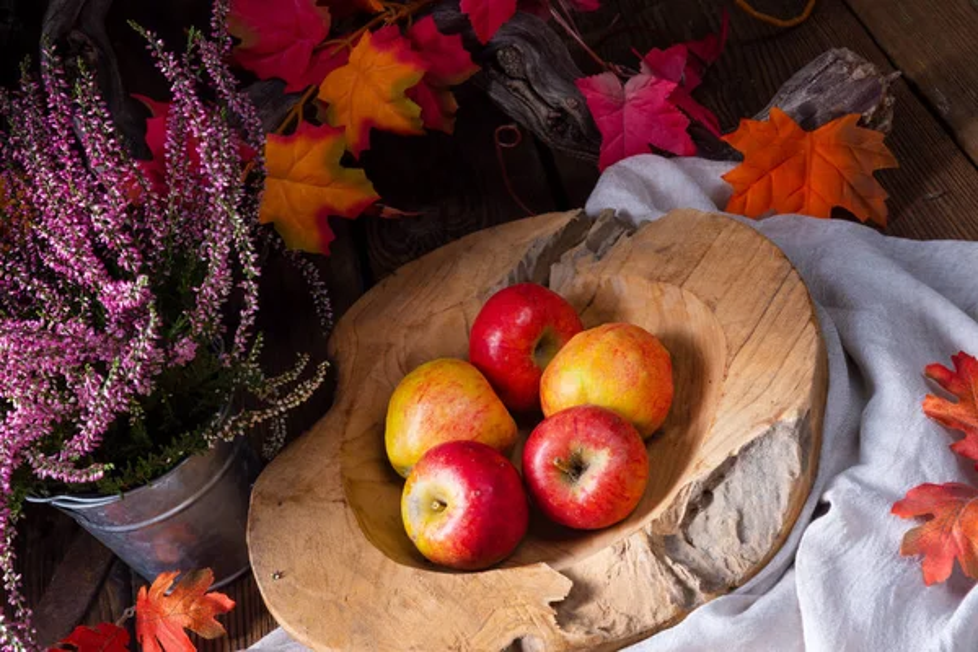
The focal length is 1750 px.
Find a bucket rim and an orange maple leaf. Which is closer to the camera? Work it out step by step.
Bucket rim: pixel (121, 496), depth ≈ 97.0 cm
Orange maple leaf: pixel (809, 168), depth ≈ 112.8 cm
Comparison: 97.0 < 112.8
Closer: bucket rim
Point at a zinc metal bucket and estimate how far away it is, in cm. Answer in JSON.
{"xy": [178, 515], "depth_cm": 101.2}
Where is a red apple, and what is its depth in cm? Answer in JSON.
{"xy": [465, 506], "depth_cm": 94.3}
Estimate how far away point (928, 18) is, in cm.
127.3
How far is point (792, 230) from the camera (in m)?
1.092
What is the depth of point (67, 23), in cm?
107.1
